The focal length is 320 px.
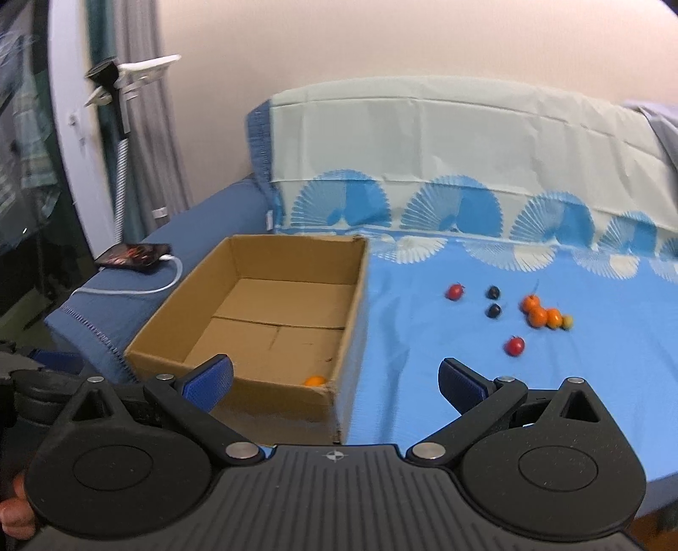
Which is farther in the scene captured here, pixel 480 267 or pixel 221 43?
pixel 221 43

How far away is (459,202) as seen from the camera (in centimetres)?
73.5

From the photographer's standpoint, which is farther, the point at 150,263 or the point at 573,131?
the point at 573,131

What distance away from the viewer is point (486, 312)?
539mm

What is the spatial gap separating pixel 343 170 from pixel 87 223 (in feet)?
3.20

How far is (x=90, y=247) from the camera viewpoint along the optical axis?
95.0cm

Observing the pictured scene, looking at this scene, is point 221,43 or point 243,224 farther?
point 221,43

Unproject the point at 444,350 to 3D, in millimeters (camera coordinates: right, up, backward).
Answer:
(171, -105, -475)

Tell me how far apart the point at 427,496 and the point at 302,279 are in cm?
58.7

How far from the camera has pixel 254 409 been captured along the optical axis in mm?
324

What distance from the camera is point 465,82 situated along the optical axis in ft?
2.05

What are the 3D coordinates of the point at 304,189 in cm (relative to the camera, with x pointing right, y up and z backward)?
(-8.5, 24.8, -80.8)

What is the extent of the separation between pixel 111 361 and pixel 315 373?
0.951 ft

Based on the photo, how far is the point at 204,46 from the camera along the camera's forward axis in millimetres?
805

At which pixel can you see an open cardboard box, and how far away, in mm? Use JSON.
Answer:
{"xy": [259, 314], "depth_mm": 552}

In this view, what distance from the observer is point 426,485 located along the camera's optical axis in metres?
0.05

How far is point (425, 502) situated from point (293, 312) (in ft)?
1.69

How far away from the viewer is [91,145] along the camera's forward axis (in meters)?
0.81

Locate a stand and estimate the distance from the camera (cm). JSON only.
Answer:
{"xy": [119, 110], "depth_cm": 63.8}
